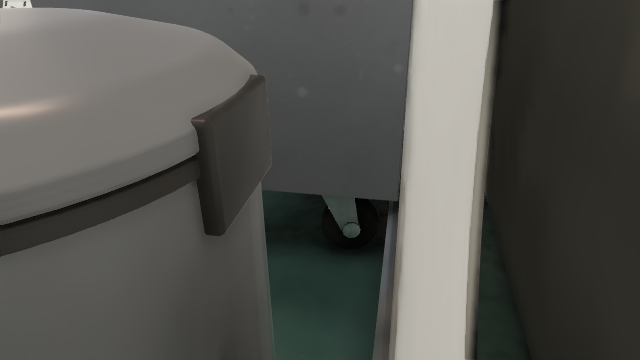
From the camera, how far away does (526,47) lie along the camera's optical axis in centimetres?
62.6

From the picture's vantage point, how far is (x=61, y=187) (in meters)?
0.13

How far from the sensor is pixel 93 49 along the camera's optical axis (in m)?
0.17

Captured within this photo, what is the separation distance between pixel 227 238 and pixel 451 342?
0.591 feet

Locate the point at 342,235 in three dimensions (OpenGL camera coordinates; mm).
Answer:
(34, -84, -667)

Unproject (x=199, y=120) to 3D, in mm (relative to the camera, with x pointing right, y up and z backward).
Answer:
(-43, 21, -157)

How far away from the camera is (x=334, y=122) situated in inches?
21.10

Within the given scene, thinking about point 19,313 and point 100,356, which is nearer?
point 19,313

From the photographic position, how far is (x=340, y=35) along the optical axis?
488mm

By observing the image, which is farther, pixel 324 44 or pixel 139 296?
pixel 324 44

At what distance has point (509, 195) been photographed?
0.66 m

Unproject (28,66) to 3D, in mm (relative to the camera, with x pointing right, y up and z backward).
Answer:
(-97, 38, -147)

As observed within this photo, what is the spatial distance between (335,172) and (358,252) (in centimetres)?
17.1

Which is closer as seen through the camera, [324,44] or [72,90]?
[72,90]

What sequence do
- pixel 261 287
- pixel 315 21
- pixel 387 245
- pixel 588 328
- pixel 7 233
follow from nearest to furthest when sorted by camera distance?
pixel 7 233
pixel 261 287
pixel 588 328
pixel 315 21
pixel 387 245

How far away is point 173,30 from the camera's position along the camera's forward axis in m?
0.22

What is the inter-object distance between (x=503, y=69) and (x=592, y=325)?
51.9 cm

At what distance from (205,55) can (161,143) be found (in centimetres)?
6.4

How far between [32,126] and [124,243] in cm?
4.6

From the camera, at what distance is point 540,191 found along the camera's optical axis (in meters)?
0.52

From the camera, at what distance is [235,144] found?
0.596 feet

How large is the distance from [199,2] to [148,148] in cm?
41.5

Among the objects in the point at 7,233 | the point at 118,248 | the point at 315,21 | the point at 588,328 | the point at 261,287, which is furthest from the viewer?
the point at 315,21
